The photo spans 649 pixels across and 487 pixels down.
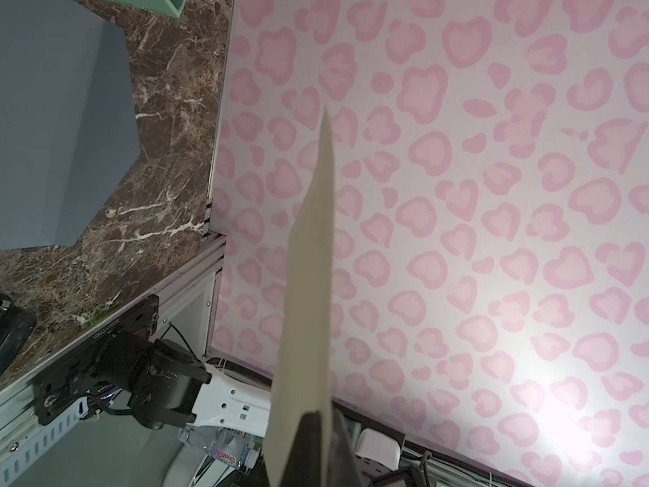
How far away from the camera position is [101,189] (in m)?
0.426

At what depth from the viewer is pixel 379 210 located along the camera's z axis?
2.318 feet

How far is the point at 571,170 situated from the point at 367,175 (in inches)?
12.82

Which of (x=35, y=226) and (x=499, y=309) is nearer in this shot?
(x=35, y=226)

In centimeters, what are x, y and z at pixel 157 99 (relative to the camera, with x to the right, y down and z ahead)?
(-21.1, -17.1, 47.0)

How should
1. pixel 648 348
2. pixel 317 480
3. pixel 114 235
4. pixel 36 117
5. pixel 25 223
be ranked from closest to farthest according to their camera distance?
pixel 317 480 → pixel 36 117 → pixel 25 223 → pixel 114 235 → pixel 648 348

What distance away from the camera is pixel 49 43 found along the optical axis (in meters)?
0.319

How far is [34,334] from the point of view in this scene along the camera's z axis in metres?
0.412

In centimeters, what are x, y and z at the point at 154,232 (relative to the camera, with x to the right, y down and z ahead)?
(-24.9, -1.7, 55.4)

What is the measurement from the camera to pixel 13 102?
30.8 cm

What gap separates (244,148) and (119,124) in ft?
1.059

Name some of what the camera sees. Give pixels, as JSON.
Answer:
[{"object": "sheet", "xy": [313, 260]}]

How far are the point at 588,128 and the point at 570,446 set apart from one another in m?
0.558

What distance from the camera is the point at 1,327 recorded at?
337mm

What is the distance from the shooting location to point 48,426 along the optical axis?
0.477 meters

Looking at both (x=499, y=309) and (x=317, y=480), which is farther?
(x=499, y=309)

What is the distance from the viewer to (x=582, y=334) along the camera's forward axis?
2.234 ft

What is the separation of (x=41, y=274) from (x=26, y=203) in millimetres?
80
